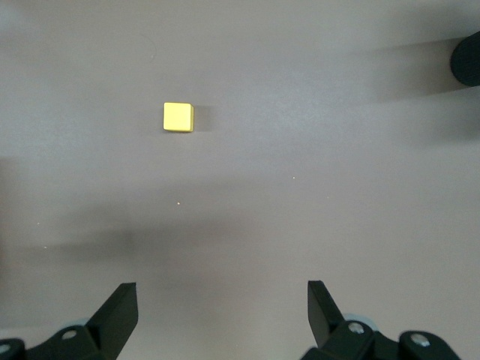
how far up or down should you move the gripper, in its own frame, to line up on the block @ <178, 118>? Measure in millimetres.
131 up
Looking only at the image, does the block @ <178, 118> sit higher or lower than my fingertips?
higher
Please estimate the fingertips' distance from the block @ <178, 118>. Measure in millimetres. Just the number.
430
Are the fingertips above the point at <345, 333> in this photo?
yes
